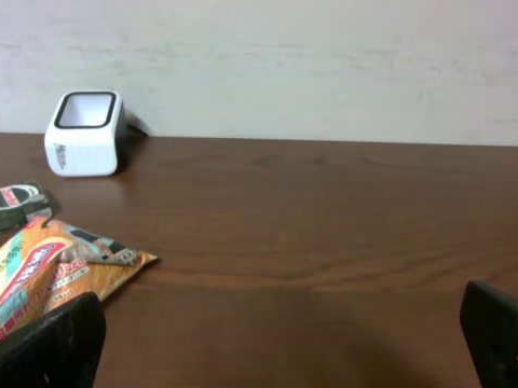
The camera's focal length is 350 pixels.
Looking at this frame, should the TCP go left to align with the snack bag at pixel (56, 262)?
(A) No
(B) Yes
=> B
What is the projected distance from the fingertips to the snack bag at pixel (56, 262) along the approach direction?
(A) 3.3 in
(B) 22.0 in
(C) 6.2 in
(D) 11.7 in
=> C
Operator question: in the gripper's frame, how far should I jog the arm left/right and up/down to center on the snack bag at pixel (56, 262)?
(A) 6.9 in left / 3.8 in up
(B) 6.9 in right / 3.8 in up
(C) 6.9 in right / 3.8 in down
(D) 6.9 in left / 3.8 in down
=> D
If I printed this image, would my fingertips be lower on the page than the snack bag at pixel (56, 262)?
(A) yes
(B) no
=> A
